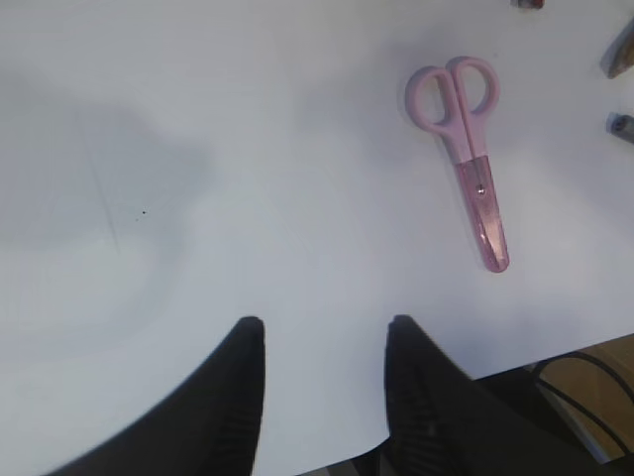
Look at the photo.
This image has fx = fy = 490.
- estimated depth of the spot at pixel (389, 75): 0.265 m.
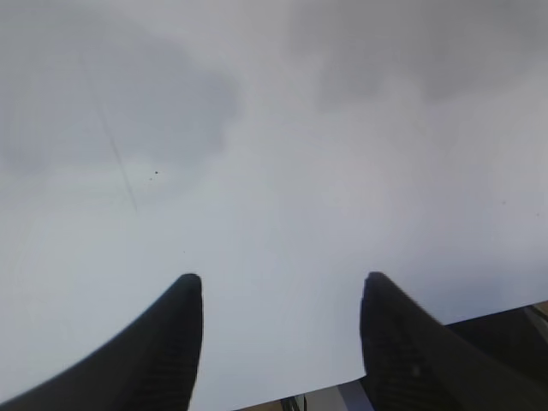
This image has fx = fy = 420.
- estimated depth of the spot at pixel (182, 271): 0.247 m.
